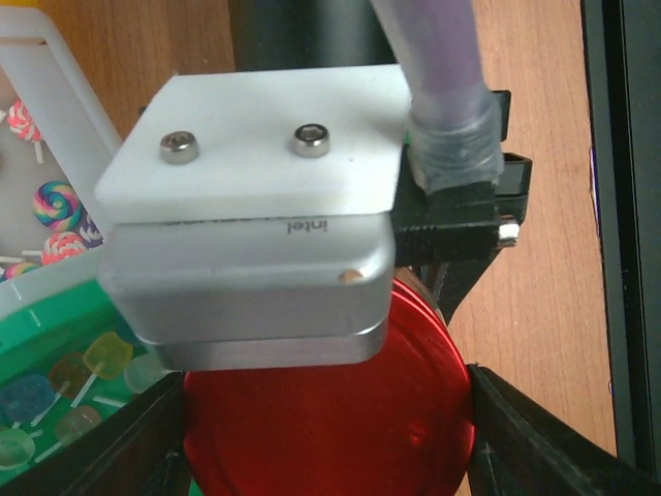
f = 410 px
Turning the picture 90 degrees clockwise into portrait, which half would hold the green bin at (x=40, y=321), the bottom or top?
Top.
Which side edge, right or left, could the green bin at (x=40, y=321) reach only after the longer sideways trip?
Right.
